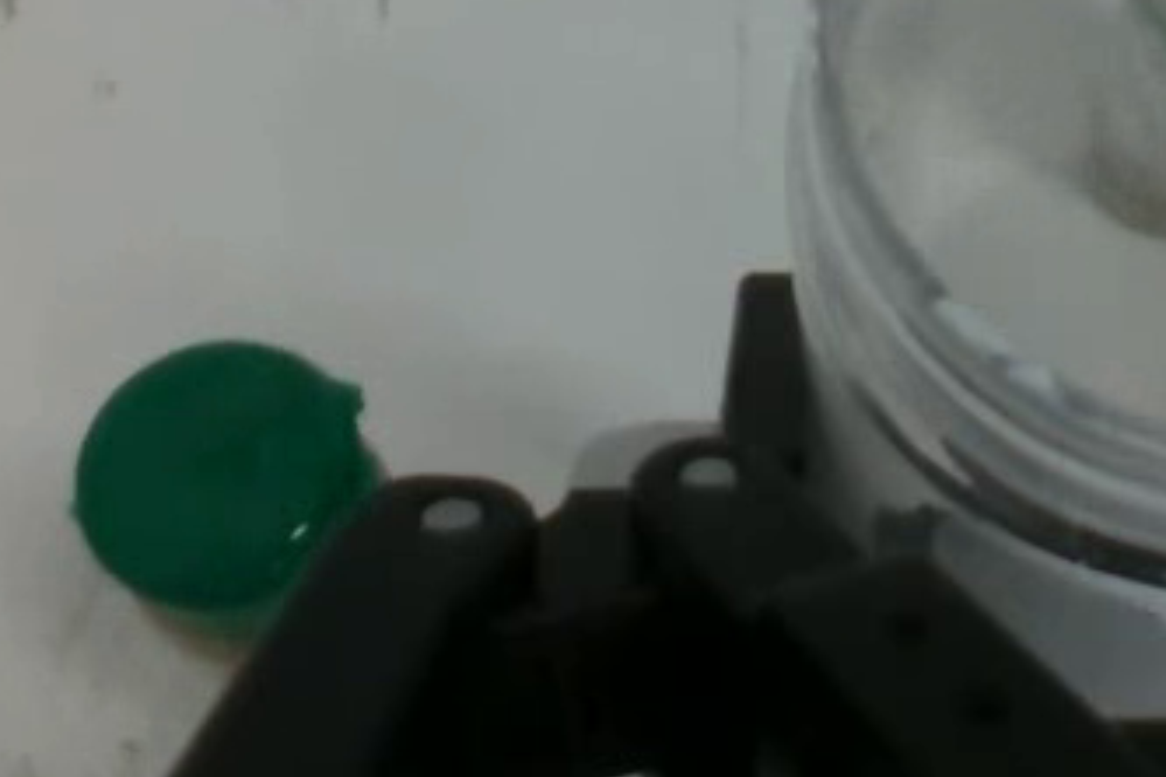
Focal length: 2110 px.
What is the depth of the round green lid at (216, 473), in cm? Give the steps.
Real span ≈ 3.6 cm
Opposite edges: (125, 587), (307, 361)
Apparent span = √((307 − 125)² + (587 − 361)²) = 290 px
Depth = focal length × real span / apparent span = 2110 × 3.6 / 290 = 26.2 cm
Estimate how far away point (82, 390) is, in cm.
38.9
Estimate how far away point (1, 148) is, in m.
0.413
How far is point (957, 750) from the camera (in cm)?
10.6
